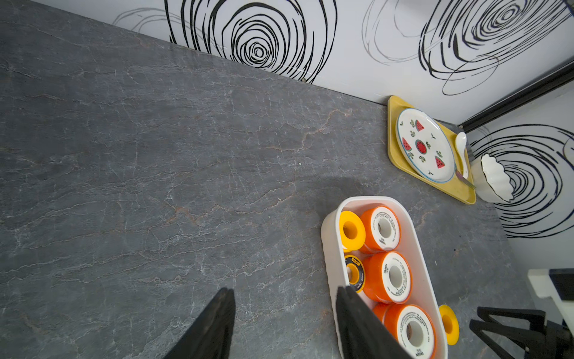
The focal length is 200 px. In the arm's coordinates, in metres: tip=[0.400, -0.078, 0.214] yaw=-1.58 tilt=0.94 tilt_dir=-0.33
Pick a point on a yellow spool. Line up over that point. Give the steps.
Yellow spool: at (351, 227)
Spot straight below the gripper: (226, 281)
Error right in the picture ~ 0.187 m
Error up in the picture ~ 0.073 m
Picture right, in the arm's axes = (cos(yaw), sin(yaw)) = (cos(-1.58), sin(-1.58)) = (-0.009, -1.000)
Picture up, in the arm's axes = (-sin(yaw), cos(yaw)) = (1.000, -0.009)
Move = error right * picture right + error up * picture up = 0.187 * (-0.009, -1.000) + 0.073 * (1.000, -0.009) = (0.071, -0.188) m
New position = tip + move = (0.400, -0.078) + (0.071, -0.188) = (0.471, -0.266) m
Length of the move = sqrt(0.071**2 + (-0.188)**2) = 0.201 m
Lined up before the move (within 0.02 m)? 0.201 >= 0.02, so no
